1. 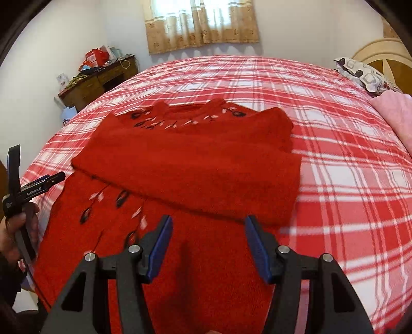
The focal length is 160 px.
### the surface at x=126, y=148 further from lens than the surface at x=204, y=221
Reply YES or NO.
YES.

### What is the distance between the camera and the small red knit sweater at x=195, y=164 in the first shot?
The distance from the camera to the small red knit sweater at x=195, y=164 in the first shot is 7.5 inches.

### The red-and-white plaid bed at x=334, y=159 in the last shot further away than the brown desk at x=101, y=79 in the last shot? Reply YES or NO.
NO.

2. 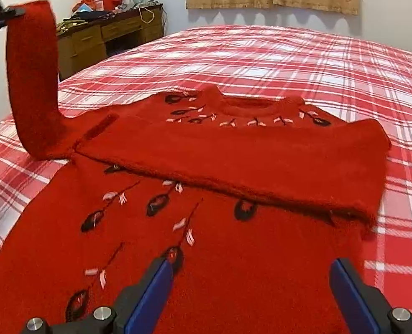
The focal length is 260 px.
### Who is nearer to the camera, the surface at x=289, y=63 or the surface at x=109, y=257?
Looking at the surface at x=289, y=63 and the surface at x=109, y=257, what sits nearer the lens is the surface at x=109, y=257.

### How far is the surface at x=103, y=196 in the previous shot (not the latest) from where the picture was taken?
The depth of the surface at x=103, y=196 in the previous shot (not the latest) is 7.4 inches.

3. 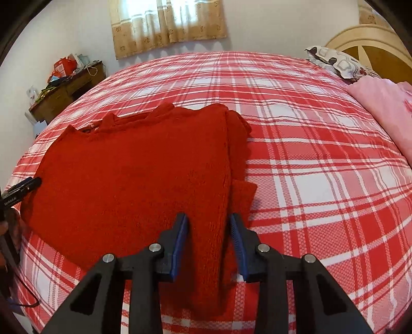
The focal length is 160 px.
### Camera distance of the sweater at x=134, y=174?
The sweater at x=134, y=174 appears at a camera distance of 6.4 inches.

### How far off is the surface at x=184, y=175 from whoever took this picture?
Judging by eye, the surface at x=184, y=175 is 5.8 inches from the camera.

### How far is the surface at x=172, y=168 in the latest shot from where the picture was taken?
The distance from the camera to the surface at x=172, y=168 in the latest shot comes out to 6.2 inches.

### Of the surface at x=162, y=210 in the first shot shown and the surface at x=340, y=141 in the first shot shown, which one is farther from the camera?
Between the surface at x=340, y=141 in the first shot shown and the surface at x=162, y=210 in the first shot shown, the greater distance from the camera belongs to the surface at x=340, y=141 in the first shot shown.

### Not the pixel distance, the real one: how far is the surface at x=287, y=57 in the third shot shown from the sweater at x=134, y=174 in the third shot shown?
As the crow flies, the surface at x=287, y=57 in the third shot shown to the sweater at x=134, y=174 in the third shot shown is 50.1 inches.

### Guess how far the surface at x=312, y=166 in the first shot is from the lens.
Measured from the camera, the surface at x=312, y=166 in the first shot is 7.1 inches away.

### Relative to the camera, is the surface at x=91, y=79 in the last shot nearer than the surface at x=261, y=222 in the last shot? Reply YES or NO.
NO.

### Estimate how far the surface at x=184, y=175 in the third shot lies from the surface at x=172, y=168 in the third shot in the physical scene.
The distance from the surface at x=172, y=168 in the third shot to the surface at x=184, y=175 in the third shot is 0.7 inches.

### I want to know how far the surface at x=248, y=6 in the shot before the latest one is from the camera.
Judging by eye, the surface at x=248, y=6 in the shot before the latest one is 75.6 inches from the camera.

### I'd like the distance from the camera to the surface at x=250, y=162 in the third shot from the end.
Measured from the camera, the surface at x=250, y=162 in the third shot from the end is 6.9 inches away.

